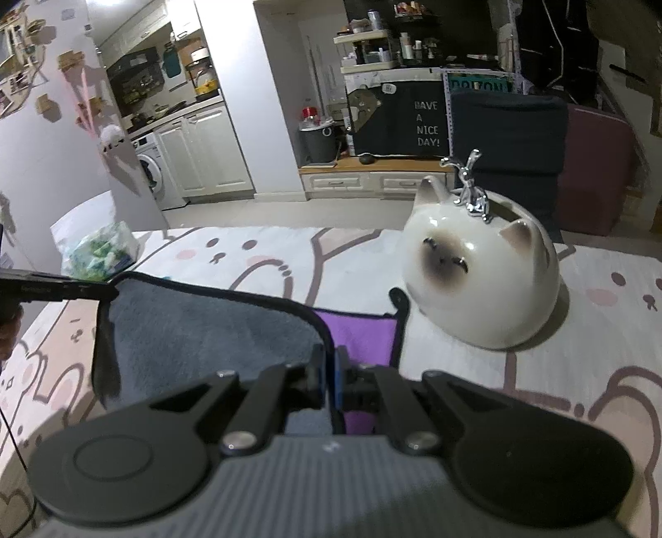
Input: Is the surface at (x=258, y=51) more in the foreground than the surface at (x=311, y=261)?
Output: No.
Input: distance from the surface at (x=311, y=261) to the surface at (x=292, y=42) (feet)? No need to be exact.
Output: Close to 7 ft.
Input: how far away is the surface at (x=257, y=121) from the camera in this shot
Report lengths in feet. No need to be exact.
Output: Depth: 6 ft.
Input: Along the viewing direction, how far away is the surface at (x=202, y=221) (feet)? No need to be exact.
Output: It's roughly 8 ft from the lens.
